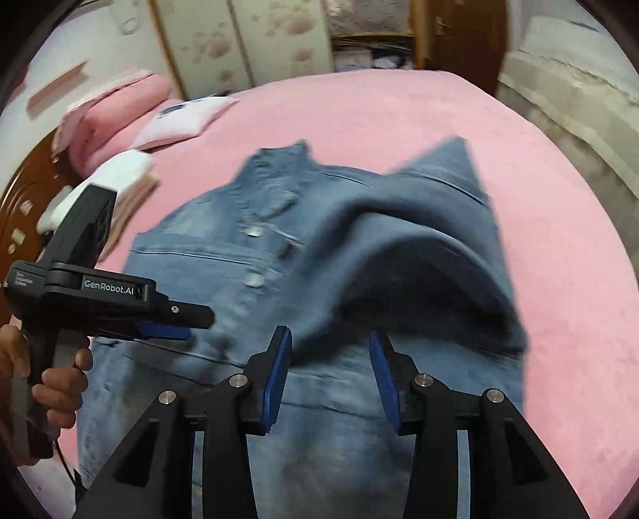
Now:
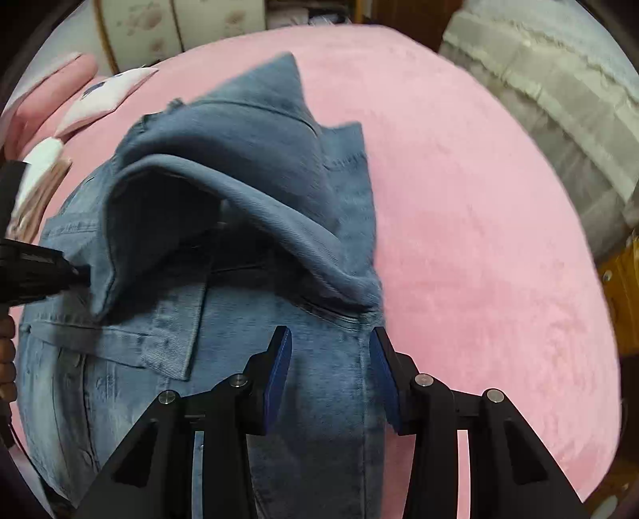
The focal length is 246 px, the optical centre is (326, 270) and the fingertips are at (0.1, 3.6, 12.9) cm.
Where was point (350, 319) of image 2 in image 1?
[511, 360]
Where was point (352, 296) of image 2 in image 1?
[513, 340]
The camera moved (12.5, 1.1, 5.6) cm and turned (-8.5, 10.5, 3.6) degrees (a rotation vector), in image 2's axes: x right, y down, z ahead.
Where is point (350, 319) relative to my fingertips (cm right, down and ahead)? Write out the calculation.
In image 1: (511, 360)
Lens distortion: too large to triangulate
Estimated depth ≈ 14.4 cm
Right of the camera = (x − centre x) × depth ÷ focal length = (350 − 326) × 14.4 ÷ 246 = 1.4 cm
Down from the camera = (y − centre y) × depth ÷ focal length = (319 − 270) × 14.4 ÷ 246 = 2.9 cm
Offset = (right, down, depth) − fingertips = (1.4, 2.9, 14.4) − (0.1, 3.6, 12.9) = (1.3, -0.7, 1.5) cm
Would the fingertips close on that exact spot? no
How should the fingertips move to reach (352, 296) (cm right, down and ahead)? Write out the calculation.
In image 1: (513, 340)
Lens distortion: too large to triangulate
Estimated depth ≈ 13.7 cm
Right of the camera = (x − centre x) × depth ÷ focal length = (352 − 326) × 13.7 ÷ 246 = 1.4 cm
Down from the camera = (y − centre y) × depth ÷ focal length = (296 − 270) × 13.7 ÷ 246 = 1.4 cm
Offset = (right, down, depth) − fingertips = (1.4, 1.4, 13.7) − (0.1, 3.6, 12.9) = (1.3, -2.2, 0.8) cm
Would the fingertips close on that exact spot? no
